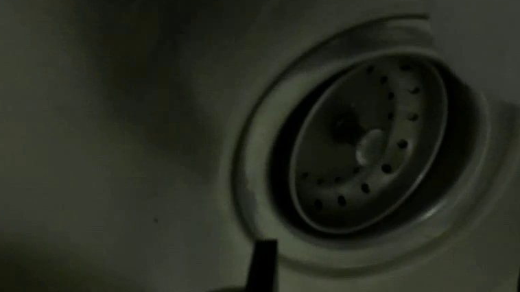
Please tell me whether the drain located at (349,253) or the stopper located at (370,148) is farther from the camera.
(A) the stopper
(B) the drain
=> B
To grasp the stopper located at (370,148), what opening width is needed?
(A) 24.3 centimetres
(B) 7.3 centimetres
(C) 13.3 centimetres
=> B
